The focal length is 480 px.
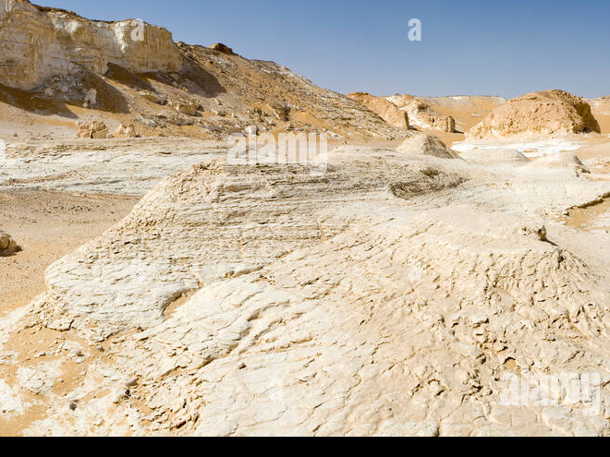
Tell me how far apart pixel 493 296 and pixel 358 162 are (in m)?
3.52

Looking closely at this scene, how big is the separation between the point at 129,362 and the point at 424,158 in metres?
6.51

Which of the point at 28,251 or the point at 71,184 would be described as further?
the point at 71,184

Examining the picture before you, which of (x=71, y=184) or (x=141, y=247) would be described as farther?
(x=71, y=184)

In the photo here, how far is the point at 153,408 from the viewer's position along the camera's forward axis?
3570mm

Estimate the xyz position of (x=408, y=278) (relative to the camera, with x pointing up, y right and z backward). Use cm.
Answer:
(-41, 86, -421)

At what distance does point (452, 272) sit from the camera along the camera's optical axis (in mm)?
4105

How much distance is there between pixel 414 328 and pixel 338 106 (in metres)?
43.9

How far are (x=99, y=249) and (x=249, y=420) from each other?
293 centimetres

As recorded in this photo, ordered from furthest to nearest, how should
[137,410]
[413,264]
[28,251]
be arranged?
1. [28,251]
2. [413,264]
3. [137,410]

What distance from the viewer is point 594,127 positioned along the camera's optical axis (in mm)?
33290

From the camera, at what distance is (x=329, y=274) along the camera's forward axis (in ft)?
14.6

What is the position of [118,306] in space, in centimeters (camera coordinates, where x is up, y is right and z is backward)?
(-73, -177, -450)

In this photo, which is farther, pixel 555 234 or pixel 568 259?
pixel 555 234

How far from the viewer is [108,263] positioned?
4905 mm

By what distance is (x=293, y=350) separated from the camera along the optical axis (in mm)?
3594

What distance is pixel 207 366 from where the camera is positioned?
3705 mm

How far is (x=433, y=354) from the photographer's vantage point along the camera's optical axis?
10.9 feet

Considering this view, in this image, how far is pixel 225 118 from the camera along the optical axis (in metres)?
35.3

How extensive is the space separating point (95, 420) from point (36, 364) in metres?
1.06

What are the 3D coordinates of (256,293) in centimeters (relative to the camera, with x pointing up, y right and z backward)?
(-55, -44, -423)

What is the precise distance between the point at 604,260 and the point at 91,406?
481cm
